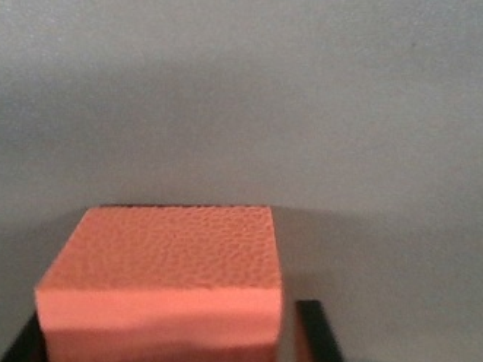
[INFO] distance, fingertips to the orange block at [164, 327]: 3.6 centimeters
